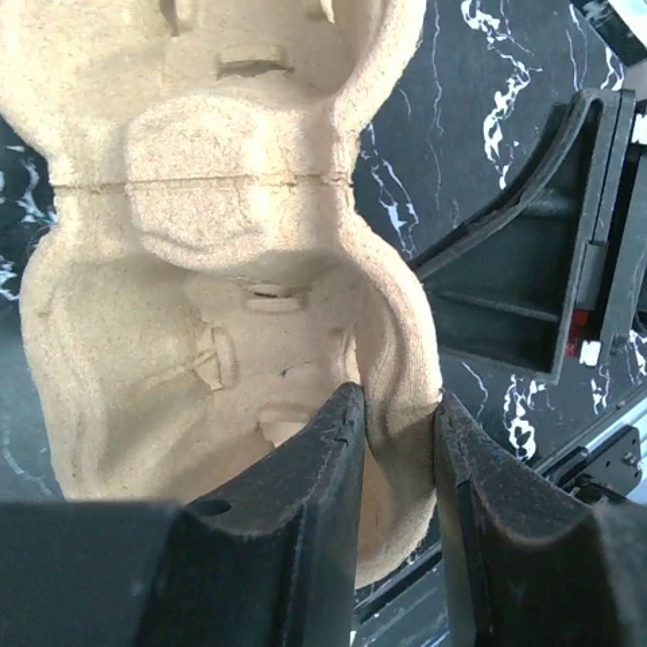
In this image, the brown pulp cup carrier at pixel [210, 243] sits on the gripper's left.
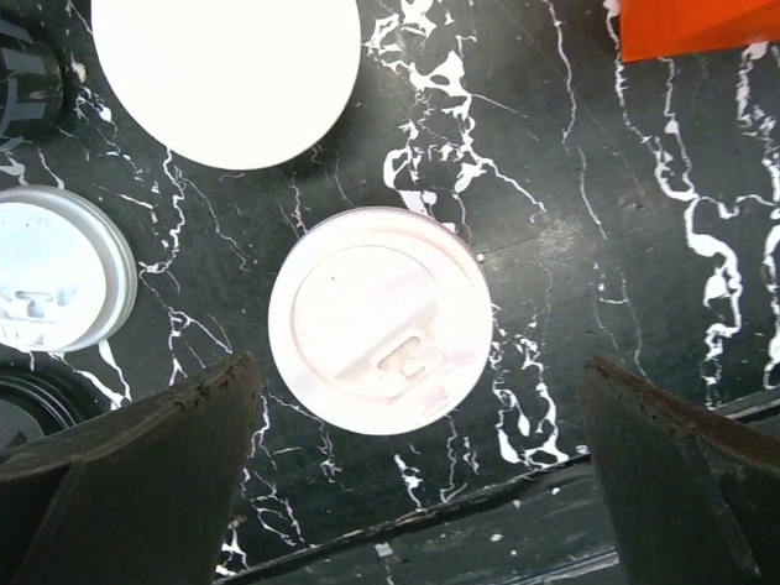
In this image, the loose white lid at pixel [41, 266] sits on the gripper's left.
